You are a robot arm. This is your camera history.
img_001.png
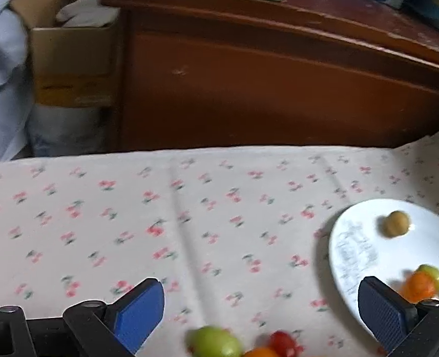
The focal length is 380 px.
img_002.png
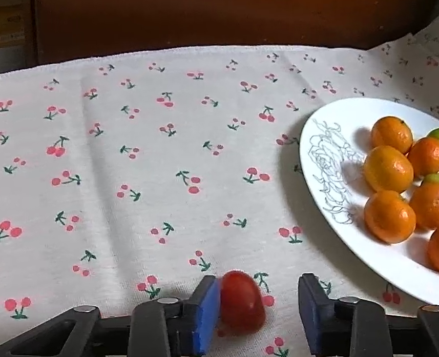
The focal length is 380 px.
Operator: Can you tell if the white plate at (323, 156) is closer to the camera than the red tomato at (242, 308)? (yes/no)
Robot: No
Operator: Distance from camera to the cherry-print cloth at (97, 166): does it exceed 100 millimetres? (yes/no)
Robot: Yes
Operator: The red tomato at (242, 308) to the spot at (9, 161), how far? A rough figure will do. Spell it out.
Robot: One hundred sixty-seven millimetres
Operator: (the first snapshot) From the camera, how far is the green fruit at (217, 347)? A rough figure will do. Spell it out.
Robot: Two hundred thirty-eight millimetres
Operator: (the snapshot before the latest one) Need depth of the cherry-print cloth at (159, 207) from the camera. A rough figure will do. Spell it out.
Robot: Three hundred forty-eight millimetres
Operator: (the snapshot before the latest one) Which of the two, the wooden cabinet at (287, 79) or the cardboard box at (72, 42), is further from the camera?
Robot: The cardboard box
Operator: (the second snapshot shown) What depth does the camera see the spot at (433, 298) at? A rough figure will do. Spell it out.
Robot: One hundred seventy-eight millimetres
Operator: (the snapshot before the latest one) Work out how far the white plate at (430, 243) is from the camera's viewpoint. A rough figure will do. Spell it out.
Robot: Three hundred seventy-five millimetres
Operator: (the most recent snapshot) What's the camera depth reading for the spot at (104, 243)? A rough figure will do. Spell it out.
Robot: One hundred ninety millimetres
